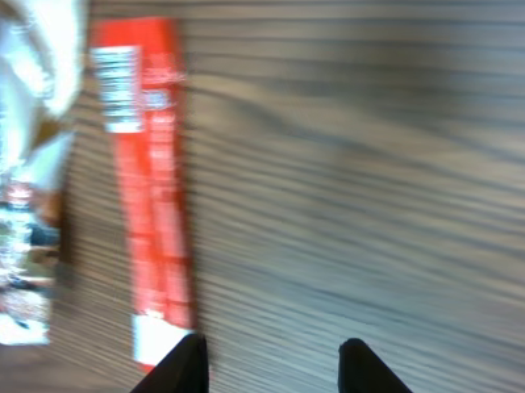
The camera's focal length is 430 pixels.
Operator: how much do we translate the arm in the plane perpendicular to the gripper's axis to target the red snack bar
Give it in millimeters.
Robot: left 53 millimeters, then up 55 millimeters
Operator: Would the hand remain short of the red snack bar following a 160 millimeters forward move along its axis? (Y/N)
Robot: N
